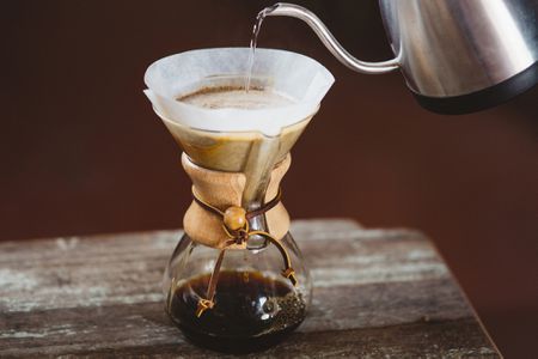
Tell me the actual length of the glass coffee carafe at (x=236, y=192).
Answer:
23.6cm
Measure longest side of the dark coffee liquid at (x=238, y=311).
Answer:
10.5cm
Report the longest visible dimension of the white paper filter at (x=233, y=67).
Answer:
14.2cm
